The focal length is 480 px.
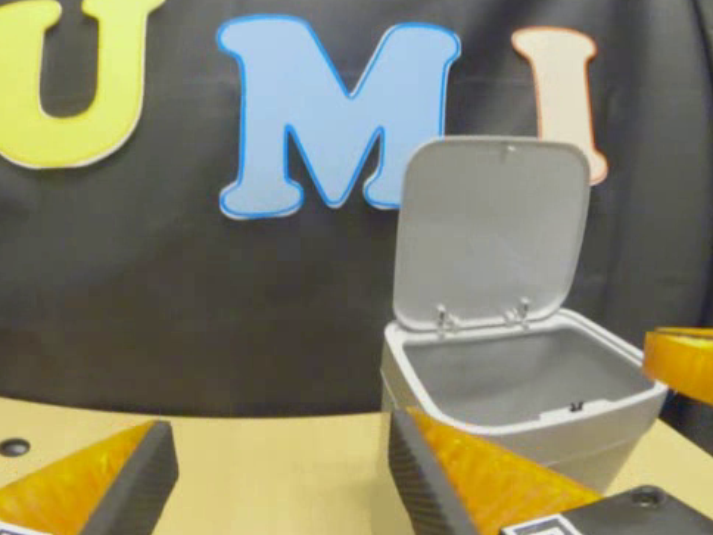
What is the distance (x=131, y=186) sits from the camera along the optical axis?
60.7 cm

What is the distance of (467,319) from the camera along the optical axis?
0.476 m

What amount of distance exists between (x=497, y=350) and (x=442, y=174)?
221 mm

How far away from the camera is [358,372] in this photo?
736 mm

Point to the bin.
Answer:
(513, 394)

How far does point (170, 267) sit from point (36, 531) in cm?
61.4

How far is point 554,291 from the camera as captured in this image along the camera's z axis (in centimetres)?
49.0

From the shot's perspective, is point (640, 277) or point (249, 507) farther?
point (640, 277)

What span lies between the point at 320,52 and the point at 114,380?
0.665m

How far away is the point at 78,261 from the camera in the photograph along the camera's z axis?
24.05 inches

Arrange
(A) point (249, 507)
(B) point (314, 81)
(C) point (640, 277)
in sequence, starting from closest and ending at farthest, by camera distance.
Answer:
(A) point (249, 507)
(B) point (314, 81)
(C) point (640, 277)

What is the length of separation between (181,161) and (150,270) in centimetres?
18.7

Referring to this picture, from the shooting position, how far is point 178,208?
2.059 feet

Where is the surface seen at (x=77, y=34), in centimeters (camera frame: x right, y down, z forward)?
(-41.5, -39.9, 53.9)

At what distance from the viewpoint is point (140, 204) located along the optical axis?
0.615m

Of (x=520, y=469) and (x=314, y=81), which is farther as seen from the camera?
(x=314, y=81)

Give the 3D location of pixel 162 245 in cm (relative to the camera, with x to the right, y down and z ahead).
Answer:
(-27.7, -3.3, 63.3)

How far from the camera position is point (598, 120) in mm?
718
